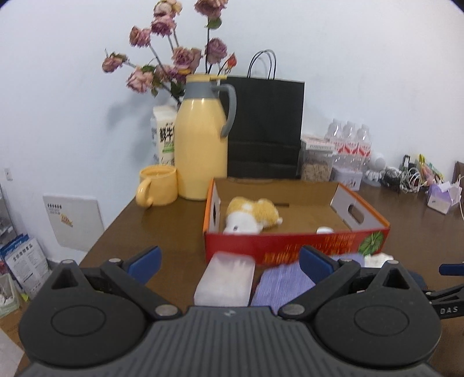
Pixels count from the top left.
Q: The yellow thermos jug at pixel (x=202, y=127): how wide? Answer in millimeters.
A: 133
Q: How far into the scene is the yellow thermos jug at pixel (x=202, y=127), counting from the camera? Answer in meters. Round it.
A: 0.49
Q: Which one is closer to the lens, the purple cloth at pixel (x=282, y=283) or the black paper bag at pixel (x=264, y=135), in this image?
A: purple cloth
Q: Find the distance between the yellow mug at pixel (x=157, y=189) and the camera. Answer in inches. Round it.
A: 20
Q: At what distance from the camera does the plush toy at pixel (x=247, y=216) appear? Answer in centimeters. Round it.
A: 39
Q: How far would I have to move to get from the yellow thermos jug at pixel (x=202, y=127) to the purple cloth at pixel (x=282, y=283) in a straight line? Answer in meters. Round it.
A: 0.38
